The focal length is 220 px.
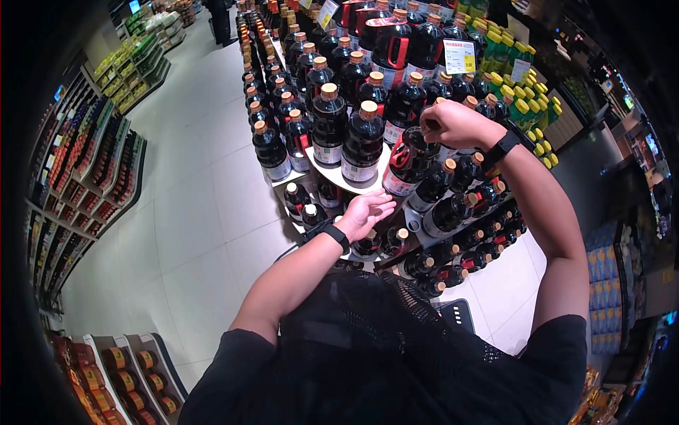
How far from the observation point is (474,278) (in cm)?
151.3

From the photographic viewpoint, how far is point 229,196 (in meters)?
1.581

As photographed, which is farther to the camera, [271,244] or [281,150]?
[271,244]

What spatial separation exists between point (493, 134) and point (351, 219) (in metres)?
0.321

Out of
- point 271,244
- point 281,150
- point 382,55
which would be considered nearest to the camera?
point 382,55

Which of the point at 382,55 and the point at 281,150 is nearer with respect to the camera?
the point at 382,55

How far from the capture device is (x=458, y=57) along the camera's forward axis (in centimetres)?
43.4

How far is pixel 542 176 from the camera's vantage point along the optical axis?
0.226m

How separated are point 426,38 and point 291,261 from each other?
623mm

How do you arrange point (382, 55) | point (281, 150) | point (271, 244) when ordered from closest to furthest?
point (382, 55)
point (281, 150)
point (271, 244)

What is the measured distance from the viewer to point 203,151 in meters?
1.746

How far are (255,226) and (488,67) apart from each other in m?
1.741

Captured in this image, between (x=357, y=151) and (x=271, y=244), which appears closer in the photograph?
(x=357, y=151)

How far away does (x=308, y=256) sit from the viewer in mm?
394

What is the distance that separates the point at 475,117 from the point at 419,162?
0.192 metres

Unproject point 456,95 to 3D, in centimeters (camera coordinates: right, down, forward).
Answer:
(30.3, -37.9, 54.2)

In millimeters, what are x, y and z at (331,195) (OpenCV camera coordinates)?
(-94, -90, 788)

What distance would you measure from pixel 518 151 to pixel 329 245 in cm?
37.1

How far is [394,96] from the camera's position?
525 mm

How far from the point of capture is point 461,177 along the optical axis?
668mm

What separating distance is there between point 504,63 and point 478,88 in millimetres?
271

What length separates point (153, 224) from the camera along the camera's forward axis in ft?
4.804

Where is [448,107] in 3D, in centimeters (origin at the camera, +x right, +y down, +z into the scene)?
(15.0, -18.6, 30.5)
